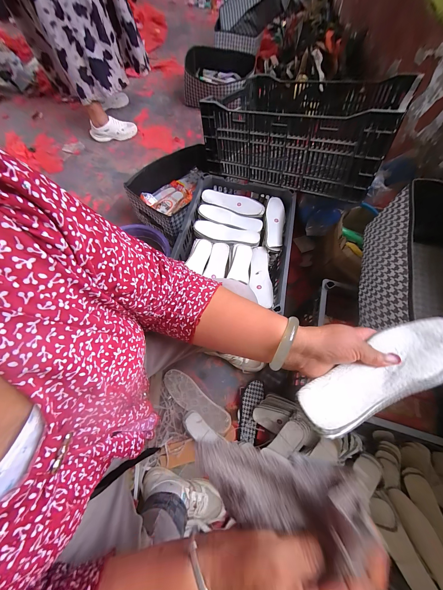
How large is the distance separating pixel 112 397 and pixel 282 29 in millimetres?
2706

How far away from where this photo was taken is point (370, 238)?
60.0cm

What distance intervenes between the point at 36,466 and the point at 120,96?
2.094 m

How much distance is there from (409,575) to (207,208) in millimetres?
1152

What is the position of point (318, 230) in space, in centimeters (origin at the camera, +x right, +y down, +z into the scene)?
(39.1, -26.2, 85.9)

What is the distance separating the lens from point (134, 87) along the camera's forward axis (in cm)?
169.2

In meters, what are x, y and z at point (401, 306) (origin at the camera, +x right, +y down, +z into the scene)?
(0.355, 0.022, 0.421)

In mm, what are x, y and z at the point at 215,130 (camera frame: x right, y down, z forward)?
(-22, -592, 767)

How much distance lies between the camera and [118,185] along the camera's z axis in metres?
1.240

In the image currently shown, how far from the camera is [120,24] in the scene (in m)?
1.155

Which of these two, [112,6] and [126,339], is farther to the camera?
[112,6]

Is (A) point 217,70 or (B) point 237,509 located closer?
(B) point 237,509

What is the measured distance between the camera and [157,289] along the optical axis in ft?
0.901

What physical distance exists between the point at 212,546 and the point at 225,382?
1.847 feet

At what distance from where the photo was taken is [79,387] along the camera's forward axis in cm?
19.5

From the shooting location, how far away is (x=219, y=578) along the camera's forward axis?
0.592 feet

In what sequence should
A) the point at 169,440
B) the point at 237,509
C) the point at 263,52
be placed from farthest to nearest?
1. the point at 263,52
2. the point at 169,440
3. the point at 237,509

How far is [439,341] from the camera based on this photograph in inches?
10.39

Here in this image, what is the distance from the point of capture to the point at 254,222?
0.767 m

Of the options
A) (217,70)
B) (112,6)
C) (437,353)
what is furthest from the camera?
(217,70)

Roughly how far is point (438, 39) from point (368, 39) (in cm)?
61.0

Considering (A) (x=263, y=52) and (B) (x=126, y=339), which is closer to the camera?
(B) (x=126, y=339)

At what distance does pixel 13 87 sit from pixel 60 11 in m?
1.045
